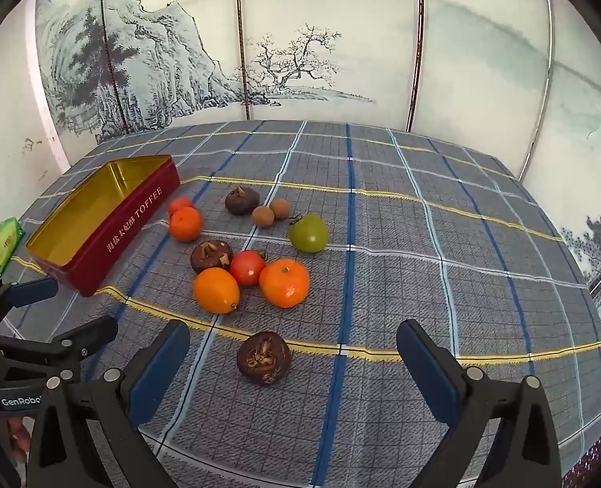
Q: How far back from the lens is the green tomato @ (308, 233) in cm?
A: 22.8
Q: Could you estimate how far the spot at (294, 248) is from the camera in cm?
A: 25.1
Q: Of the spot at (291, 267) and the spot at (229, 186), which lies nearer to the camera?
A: spot at (291, 267)
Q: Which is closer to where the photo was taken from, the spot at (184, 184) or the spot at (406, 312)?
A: spot at (406, 312)
